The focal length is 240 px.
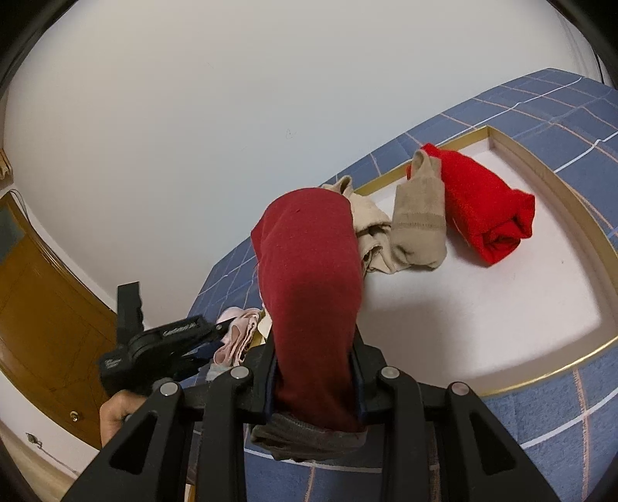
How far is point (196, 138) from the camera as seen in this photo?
1.499 ft

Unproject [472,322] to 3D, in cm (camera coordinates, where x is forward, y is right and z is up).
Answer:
(12.6, 10.4, -3.9)

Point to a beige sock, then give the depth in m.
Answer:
[419, 216], 0.162 m

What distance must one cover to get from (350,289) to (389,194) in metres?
0.23

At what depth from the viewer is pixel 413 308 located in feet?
0.55

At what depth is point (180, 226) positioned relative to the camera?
2.115 feet

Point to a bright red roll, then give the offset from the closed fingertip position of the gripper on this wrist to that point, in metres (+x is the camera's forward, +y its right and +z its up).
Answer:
(487, 209), offset (-0.007, 0.113, 0.071)

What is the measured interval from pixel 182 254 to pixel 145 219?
0.589ft

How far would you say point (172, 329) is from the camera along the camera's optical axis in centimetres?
19.2

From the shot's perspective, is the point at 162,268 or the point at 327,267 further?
the point at 162,268

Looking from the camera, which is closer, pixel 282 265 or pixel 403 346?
pixel 282 265

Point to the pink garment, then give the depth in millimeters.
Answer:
(238, 336), 247 millimeters

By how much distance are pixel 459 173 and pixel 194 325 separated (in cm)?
26.9

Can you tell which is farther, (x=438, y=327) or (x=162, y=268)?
(x=162, y=268)

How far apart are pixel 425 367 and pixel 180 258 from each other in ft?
2.68

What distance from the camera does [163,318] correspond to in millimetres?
1103

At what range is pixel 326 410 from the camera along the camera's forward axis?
0.07m

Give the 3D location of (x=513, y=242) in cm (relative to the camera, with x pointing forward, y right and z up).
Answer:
(12.5, 14.3, 1.4)

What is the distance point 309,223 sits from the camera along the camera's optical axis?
0.11 m

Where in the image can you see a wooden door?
(46, 294)

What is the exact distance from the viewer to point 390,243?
0.18 m
